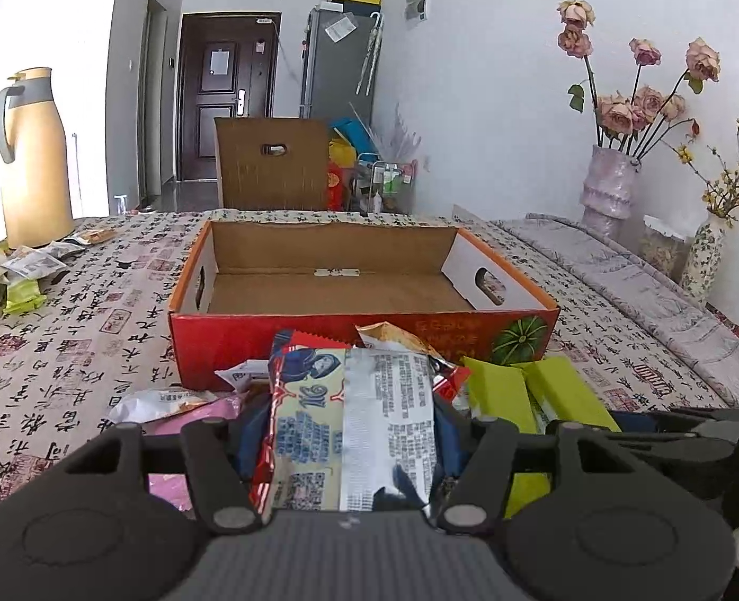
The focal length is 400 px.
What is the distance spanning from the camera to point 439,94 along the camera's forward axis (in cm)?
182.6

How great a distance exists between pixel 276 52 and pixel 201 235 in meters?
4.62

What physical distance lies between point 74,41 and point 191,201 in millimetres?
1939

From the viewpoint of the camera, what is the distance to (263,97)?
4.14 metres

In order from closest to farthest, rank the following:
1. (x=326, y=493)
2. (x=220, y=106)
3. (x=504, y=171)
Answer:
(x=326, y=493), (x=504, y=171), (x=220, y=106)

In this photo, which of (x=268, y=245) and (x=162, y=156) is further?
(x=162, y=156)

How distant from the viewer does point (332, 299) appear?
449 millimetres

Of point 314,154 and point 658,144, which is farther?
point 314,154

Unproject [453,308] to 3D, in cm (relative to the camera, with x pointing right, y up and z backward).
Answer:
(9.9, -1.0, -46.0)

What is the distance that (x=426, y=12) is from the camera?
1.84 m

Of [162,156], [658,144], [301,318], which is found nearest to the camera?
[301,318]

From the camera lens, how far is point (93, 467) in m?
0.07

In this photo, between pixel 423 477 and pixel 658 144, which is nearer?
pixel 423 477

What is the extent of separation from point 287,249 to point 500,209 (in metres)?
1.15

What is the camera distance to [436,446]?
0.11 metres

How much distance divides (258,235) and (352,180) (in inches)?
84.57

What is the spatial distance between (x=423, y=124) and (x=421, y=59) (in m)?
0.42

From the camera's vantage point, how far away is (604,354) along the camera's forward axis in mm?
405

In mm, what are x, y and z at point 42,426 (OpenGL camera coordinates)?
(-244, -95, -210)

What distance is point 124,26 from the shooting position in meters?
1.96

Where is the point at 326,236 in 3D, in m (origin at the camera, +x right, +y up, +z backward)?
(-0.053, 0.079, -0.482)

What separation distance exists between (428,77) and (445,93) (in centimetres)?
26.2

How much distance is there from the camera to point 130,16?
2.00 m
